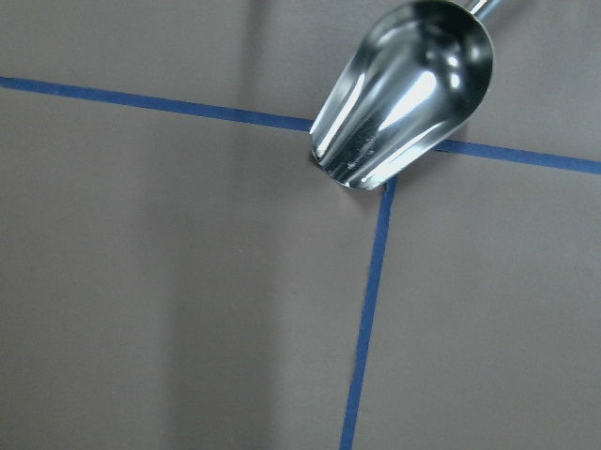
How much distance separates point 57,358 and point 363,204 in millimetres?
292

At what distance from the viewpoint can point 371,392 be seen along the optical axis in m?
0.359

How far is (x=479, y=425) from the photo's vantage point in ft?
1.163

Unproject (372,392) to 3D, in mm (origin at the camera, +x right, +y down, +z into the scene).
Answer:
(58, 140, 359)

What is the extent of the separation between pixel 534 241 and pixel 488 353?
0.098 meters

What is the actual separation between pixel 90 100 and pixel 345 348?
0.974ft

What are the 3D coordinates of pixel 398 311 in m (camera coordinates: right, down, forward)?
(0.079, 0.072, 0.356)

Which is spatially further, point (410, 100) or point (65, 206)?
point (65, 206)

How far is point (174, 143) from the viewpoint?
362 millimetres

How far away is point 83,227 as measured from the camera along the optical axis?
36.8 cm

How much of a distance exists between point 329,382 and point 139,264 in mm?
187

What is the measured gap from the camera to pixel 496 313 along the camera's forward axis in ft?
1.154

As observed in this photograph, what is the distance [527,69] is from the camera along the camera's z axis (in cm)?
34.5

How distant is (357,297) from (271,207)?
0.336 feet

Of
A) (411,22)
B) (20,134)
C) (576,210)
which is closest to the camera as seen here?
(411,22)

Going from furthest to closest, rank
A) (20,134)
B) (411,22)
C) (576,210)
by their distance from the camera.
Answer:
(20,134) > (576,210) > (411,22)

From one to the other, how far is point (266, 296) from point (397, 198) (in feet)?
0.444

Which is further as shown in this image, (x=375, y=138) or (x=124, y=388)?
(x=124, y=388)

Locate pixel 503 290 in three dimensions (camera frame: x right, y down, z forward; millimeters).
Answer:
(163, 54, 351)

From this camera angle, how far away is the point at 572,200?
34.6cm

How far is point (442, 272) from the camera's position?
0.353 m

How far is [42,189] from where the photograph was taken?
1.209ft

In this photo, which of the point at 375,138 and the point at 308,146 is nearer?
the point at 375,138
